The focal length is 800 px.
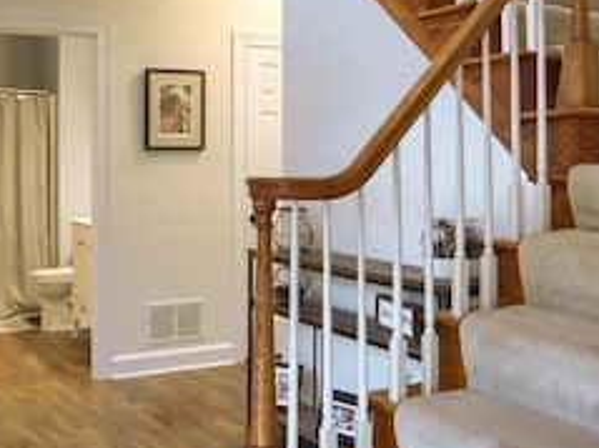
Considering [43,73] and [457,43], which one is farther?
[43,73]

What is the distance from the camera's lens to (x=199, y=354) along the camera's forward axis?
4.81 m

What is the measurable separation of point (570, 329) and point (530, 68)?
0.96m

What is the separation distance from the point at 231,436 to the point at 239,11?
2.57m

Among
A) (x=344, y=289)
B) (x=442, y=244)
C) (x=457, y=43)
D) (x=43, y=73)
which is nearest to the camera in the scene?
(x=457, y=43)

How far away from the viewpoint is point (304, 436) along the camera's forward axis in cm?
363

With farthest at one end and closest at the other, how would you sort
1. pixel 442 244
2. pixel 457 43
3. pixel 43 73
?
pixel 43 73 → pixel 442 244 → pixel 457 43

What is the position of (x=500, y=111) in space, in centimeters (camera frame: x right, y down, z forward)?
(65, -38, 270)

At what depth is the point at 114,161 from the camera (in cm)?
447

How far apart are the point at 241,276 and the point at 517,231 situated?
105 inches

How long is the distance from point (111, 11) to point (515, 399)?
10.7 feet

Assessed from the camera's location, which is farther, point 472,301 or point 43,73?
point 43,73

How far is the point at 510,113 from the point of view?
2.60 metres

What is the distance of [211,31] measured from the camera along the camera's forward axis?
4772 mm

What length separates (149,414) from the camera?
12.8 ft

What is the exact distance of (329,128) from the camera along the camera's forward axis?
3.53 metres

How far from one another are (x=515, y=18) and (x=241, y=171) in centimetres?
263

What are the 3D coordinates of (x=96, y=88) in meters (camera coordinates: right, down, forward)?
(-1.16, -0.77, 4.42)

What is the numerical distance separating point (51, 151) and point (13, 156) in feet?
1.00

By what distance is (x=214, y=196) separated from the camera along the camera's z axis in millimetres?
4817

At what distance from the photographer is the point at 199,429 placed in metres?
3.73

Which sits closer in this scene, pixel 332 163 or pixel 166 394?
pixel 332 163

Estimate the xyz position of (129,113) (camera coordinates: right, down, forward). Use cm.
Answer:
(-99, -64, 451)
